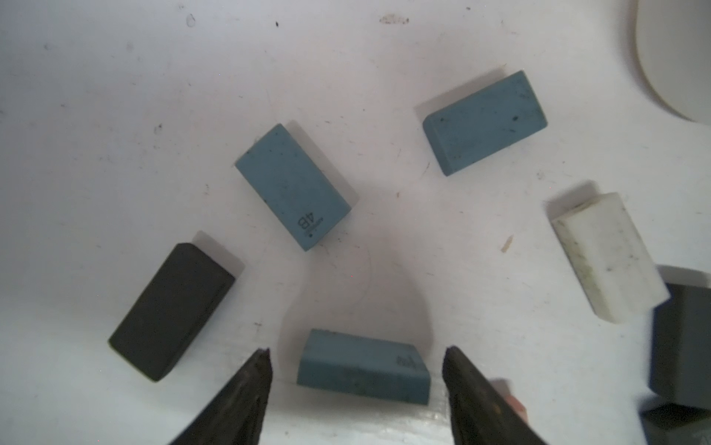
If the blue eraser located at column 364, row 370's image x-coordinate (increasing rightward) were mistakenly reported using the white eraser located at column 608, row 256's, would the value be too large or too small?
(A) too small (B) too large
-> (B) too large
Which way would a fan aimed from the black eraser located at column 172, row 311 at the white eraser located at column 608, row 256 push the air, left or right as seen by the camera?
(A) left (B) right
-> (B) right
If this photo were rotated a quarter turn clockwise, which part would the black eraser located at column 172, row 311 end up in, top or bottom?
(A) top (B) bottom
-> (A) top
